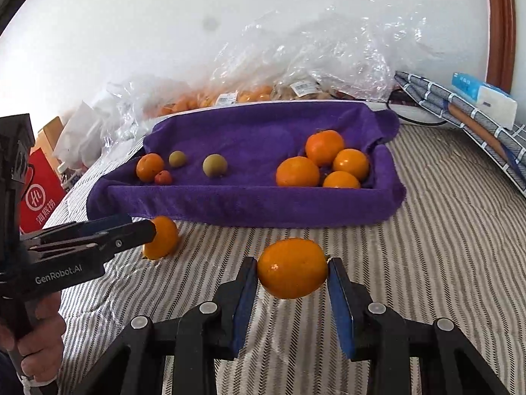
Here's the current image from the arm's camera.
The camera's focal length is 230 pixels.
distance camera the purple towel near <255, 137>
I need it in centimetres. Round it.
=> About 32 cm
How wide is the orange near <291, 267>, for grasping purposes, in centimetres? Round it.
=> About 3 cm
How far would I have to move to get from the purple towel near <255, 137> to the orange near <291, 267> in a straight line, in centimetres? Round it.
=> About 25 cm
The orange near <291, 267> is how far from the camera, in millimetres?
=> About 106 mm
